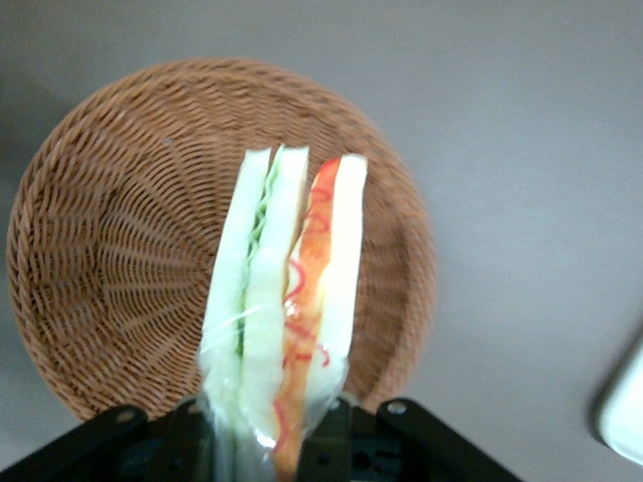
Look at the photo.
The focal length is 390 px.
Report the depth value at the wicker basket located at <111, 252>.
Answer:
Around 30.5 centimeters
Between point <310, 246> and point <50, 16>, how much farther out is the latter?
Answer:
Around 15.0 centimeters
What's the camera's distance to point <489, 344>?
Answer:
Around 32.3 centimeters
